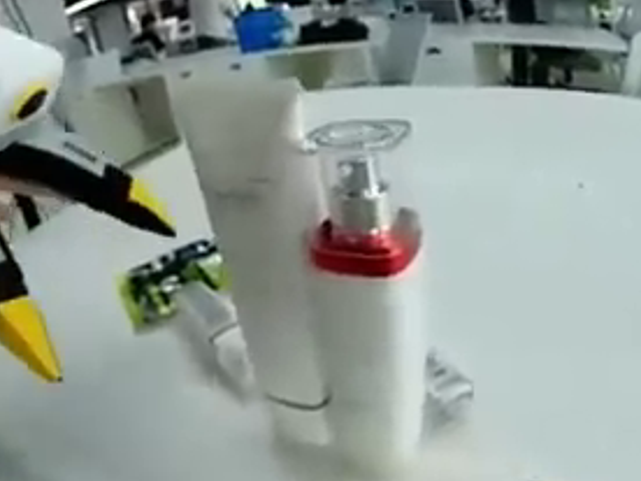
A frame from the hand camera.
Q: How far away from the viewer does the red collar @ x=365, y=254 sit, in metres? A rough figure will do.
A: Depth: 0.18m.
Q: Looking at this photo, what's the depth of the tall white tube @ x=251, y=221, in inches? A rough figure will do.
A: Roughly 8in.
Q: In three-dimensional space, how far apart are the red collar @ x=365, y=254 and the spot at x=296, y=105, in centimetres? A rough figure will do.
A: Around 6cm.
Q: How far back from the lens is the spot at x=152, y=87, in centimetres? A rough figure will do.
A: Estimated at 369cm.
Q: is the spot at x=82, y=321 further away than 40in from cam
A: No
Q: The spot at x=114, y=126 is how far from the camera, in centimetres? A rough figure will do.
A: Close to 371cm.
